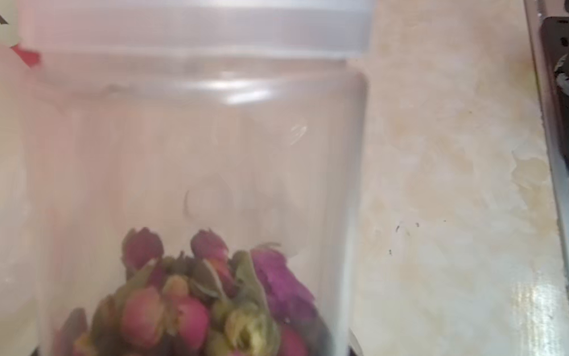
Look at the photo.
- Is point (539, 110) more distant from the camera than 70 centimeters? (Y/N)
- N
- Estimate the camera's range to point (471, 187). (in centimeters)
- It's 42.8 centimeters away.
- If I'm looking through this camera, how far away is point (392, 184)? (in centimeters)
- Roughly 43.3 centimeters.
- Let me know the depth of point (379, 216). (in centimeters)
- The depth is 41.5 centimeters.
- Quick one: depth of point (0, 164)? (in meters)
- It's roughly 0.172 meters from the lens.
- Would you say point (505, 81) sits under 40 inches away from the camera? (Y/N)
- Y
